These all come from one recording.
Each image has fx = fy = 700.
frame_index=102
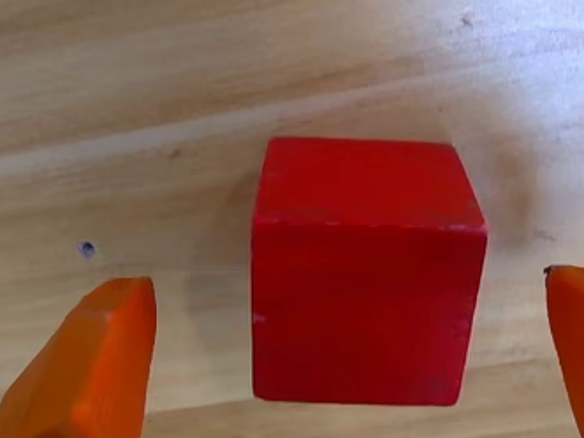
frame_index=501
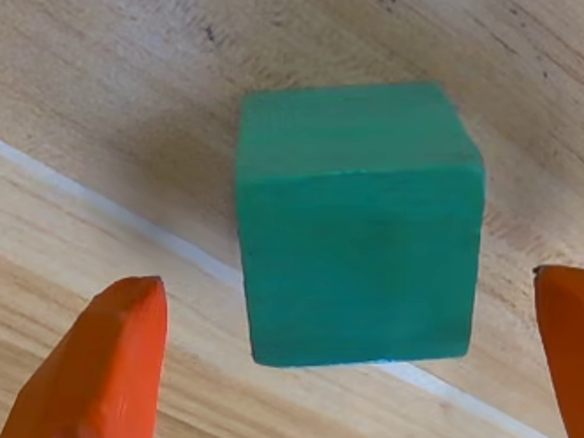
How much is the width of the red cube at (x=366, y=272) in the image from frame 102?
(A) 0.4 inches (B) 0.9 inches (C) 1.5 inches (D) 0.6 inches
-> (C) 1.5 inches
